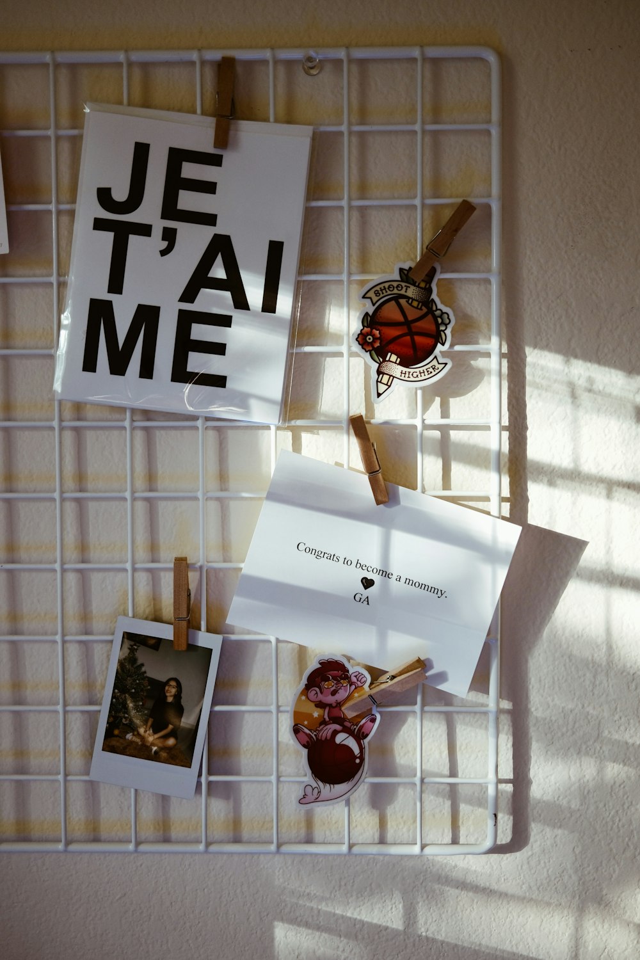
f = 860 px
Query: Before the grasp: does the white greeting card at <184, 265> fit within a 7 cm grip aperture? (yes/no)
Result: No
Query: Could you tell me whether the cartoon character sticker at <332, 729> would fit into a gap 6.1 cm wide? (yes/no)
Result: Yes
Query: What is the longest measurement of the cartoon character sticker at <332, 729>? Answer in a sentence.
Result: Along its longest axis, the cartoon character sticker at <332, 729> measures 7.3 cm.
